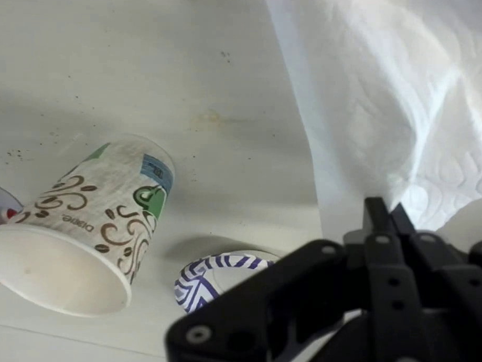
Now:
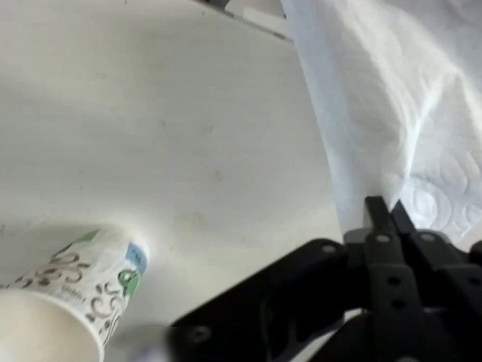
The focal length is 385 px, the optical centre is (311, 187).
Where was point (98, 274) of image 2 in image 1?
[107, 197]
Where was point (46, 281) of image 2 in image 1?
[44, 213]
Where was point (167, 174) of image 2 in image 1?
[164, 65]
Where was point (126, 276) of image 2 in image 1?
[144, 194]
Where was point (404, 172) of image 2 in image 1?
moved
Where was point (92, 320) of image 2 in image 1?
[106, 251]
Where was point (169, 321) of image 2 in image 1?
[212, 233]
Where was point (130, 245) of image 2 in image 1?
[145, 157]
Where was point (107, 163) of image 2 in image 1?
[92, 61]
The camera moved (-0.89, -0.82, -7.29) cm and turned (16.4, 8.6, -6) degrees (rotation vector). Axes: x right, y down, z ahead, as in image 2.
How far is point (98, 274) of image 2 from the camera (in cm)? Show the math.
Match in image 1: (107, 197)
Lens distortion: small
Without the rotation = (107, 197) rotated by (-16.4, -8.6, 6) degrees = (8, 290)
Parallax in x = 8 − 98 = -90 px
Pixels from centre = 8 − 311 = -303 px
Depth = (focal length × move right − pixels from centre × move ahead) ÷ parallax = (385 × (-0.89) − (-303) × (-7.29)) ÷ (-90) = (-342.65 − 2208.87) ÷ (-90) = -2551.52 ÷ (-90) = 28.4 cm
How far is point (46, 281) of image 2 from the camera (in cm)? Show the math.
Match in image 1: (44, 213)
Lens distortion: small
Without the rotation = (44, 213) rotated by (-16.4, -8.6, 6) degrees = (-80, 303)
Parallax in x = -80 − 46 = -126 px
Pixels from centre = -80 − 311 = -391 px
Depth = (focal length × move right − pixels from centre × move ahead) ÷ parallax = (385 × (-0.89) − (-391) × (-7.29)) ÷ (-126) = (-342.65 − 2850.39) ÷ (-126) = -3193.04 ÷ (-126) = 25.3 cm
